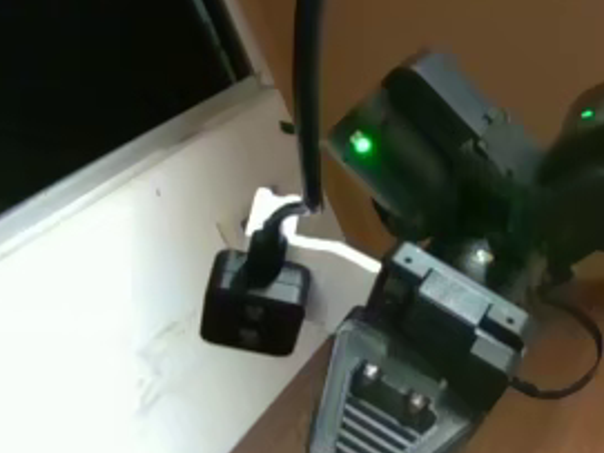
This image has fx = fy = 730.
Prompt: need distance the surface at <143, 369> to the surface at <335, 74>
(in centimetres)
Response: The real-world distance between the surface at <143, 369> and the surface at <335, 74> is approximately 49.1 cm.

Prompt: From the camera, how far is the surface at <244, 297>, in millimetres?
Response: The range from the camera to the surface at <244, 297> is 307 mm.

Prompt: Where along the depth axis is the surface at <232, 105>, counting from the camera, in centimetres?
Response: The camera sees the surface at <232, 105> at a depth of 108.1 cm.

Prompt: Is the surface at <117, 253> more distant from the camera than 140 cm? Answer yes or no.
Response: no

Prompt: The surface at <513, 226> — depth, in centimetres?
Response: The surface at <513, 226> is at a depth of 30.5 cm.

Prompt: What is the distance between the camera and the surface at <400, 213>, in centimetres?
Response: The surface at <400, 213> sits 33.1 cm from the camera.

